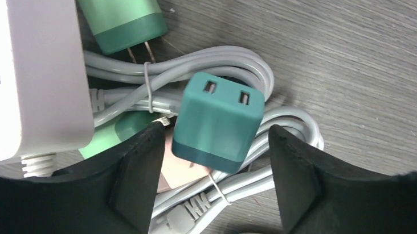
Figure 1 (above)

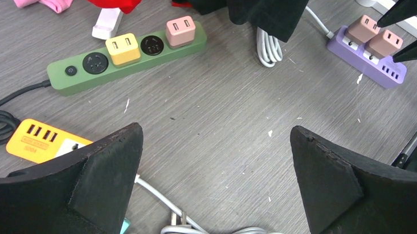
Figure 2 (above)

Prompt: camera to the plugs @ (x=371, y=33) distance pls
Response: Approximately 44.5 cm.

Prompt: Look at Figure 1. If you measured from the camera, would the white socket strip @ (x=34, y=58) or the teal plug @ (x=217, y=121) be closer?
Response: The white socket strip.

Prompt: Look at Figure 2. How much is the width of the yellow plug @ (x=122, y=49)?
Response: Approximately 4.1 cm.

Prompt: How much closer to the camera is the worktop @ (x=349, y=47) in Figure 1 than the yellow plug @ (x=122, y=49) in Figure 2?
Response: 15.9 cm.

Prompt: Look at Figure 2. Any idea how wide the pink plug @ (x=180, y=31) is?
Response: Approximately 4.5 cm.

